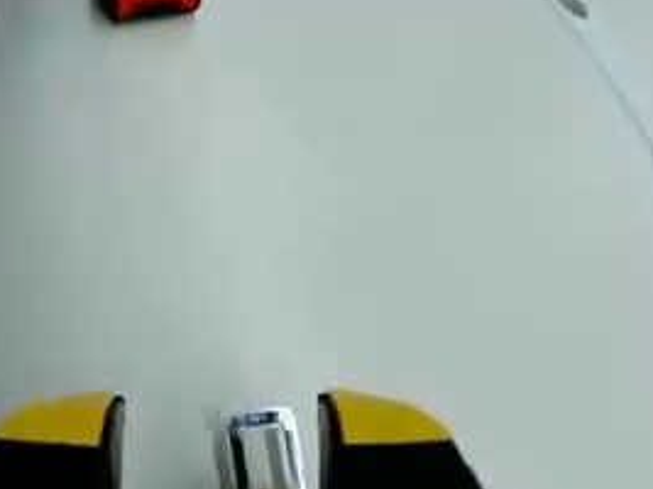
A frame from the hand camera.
depth to point x=522, y=475 (centimeters)	19.1
farther from lens, point x=580, y=33 or point x=439, y=299	point x=580, y=33
distance camera to point x=485, y=323 (centimeters)	21.8
point x=556, y=111 range from camera (centimeters)	31.0
point x=3, y=37 z-depth (centimeters)	21.1
point x=152, y=179 observed depth (centimeters)	20.1
